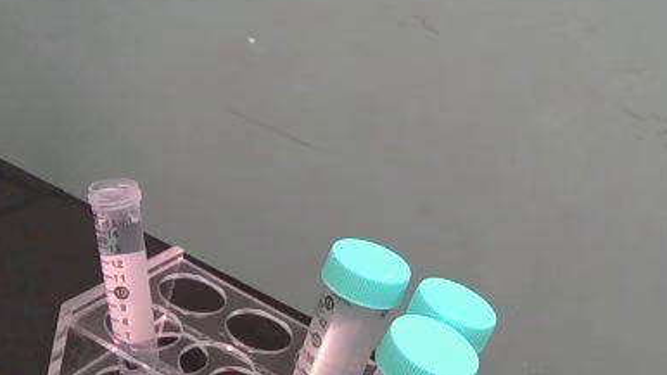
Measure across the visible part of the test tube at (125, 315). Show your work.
Real span ≈ 1.7 cm
Endpoints: (109, 317), (152, 312)
Span in the image = √((152 − 109)² + (317 − 312)²) = 43 px
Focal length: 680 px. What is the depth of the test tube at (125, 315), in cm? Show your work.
Distance = focal length × real span / span in the image = 680 × 1.7 / 43 = 26.9 cm
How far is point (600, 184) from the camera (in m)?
0.709
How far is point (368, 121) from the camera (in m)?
0.763
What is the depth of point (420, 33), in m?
0.711
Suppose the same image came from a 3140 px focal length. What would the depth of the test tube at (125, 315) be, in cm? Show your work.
Distance = focal length × real span / span in the image = 3140 × 1.7 / 43 = 124.1 cm
